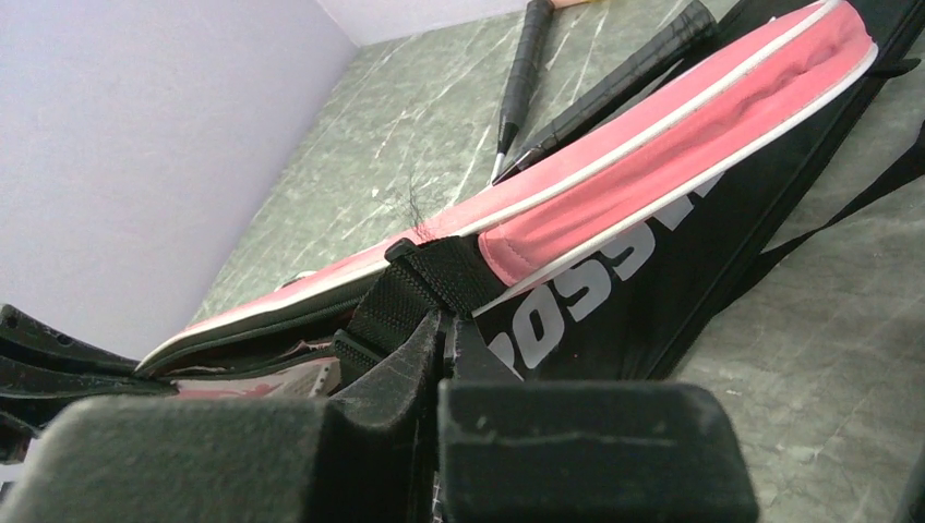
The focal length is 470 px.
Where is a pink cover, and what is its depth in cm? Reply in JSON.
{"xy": [544, 213], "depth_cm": 14.3}
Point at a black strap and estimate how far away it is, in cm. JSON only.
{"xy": [885, 184], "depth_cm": 24.6}
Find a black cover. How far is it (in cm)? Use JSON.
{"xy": [608, 324], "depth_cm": 30.5}
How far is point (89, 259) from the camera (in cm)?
68.6
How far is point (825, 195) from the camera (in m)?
0.264
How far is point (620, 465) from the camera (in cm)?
3.0
